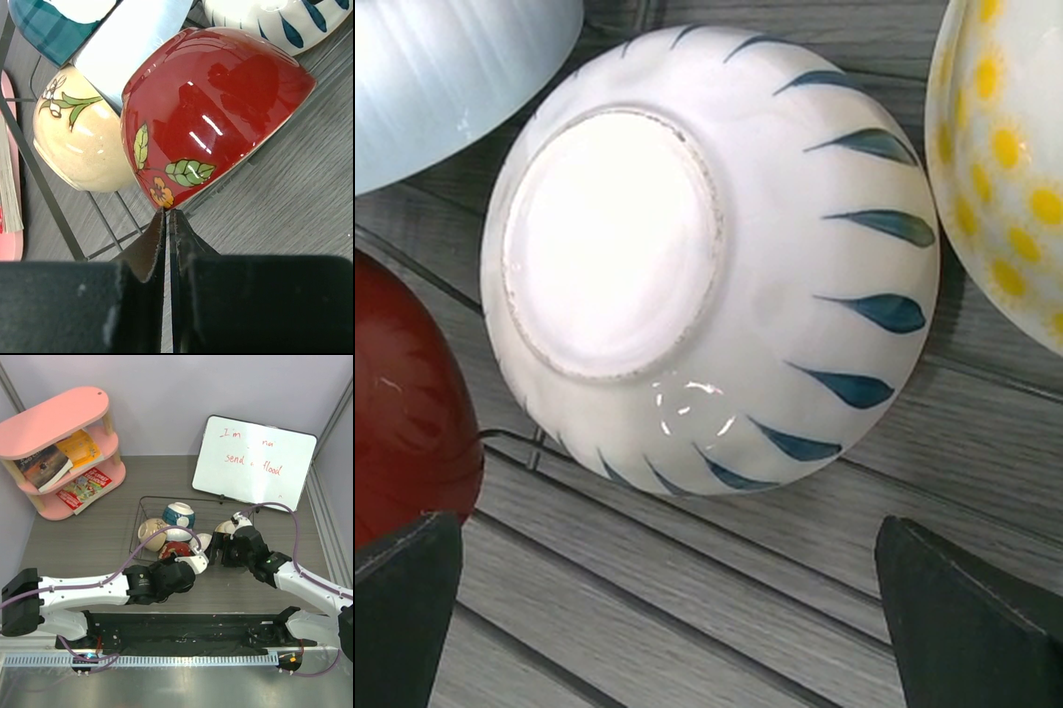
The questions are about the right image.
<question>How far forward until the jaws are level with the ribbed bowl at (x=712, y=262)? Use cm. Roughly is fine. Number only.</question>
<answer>3</answer>
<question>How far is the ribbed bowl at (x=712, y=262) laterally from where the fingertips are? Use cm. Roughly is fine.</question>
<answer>right: 1</answer>
